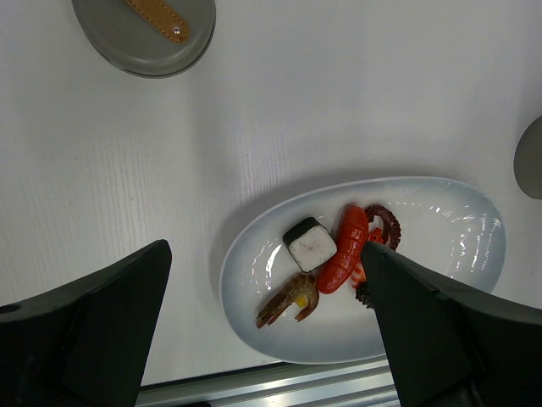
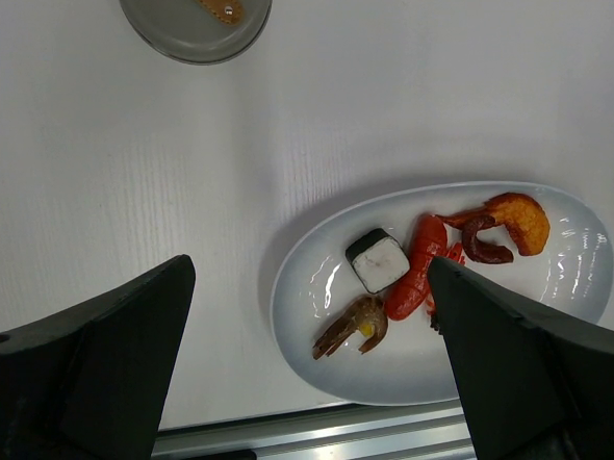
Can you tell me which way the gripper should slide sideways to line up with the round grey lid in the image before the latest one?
Right

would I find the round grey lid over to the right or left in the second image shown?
Left

